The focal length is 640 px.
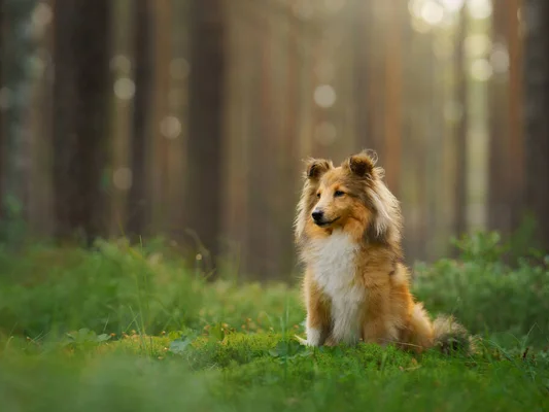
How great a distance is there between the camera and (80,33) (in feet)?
34.4

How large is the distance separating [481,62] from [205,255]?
31.5 m

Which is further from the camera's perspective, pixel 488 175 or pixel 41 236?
pixel 488 175

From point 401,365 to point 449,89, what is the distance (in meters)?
35.4

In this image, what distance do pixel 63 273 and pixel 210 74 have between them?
651 centimetres

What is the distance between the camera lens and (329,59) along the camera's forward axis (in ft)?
105

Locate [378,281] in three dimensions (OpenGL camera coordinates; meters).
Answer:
(0.79, -0.58, -4.87)

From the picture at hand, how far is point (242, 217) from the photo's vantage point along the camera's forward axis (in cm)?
2701

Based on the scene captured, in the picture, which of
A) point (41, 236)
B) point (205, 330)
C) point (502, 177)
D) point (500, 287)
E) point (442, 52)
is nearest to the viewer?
point (205, 330)

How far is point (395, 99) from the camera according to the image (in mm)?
22704

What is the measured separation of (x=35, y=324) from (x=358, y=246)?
3.11m

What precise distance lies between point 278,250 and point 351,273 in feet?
63.2

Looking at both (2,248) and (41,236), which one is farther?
(41,236)

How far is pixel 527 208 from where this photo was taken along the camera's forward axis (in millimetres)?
10115

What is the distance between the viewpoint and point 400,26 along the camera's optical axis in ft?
77.2

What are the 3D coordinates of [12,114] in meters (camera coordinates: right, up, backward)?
(-11.08, 3.86, -26.94)

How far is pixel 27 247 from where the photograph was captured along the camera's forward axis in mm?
8905

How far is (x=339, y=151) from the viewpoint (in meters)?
34.2

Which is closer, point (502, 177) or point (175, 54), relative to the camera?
point (502, 177)

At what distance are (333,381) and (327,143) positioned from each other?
28.7 m

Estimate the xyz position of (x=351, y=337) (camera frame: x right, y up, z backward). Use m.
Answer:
(0.60, -1.02, -4.98)

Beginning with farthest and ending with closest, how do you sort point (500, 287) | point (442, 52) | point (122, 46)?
point (442, 52)
point (122, 46)
point (500, 287)

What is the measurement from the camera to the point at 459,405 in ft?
11.6
